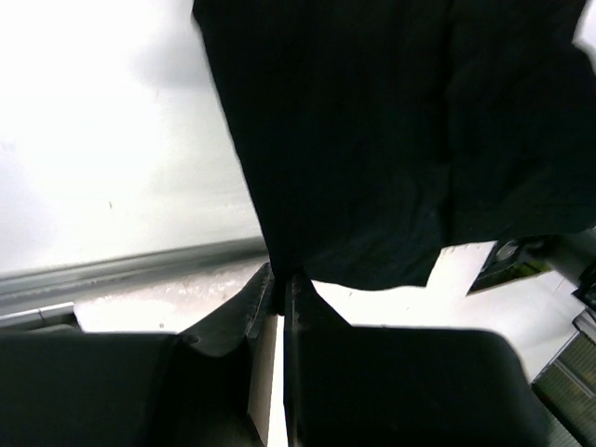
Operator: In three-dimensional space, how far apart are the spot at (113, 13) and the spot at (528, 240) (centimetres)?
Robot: 45.3
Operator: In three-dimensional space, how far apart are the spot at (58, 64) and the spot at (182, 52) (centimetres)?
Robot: 5.7
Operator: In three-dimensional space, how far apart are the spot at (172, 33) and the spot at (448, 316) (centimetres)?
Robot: 45.2
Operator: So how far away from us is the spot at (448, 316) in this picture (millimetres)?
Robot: 478
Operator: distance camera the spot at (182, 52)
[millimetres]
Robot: 184
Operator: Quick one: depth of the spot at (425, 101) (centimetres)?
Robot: 24.4
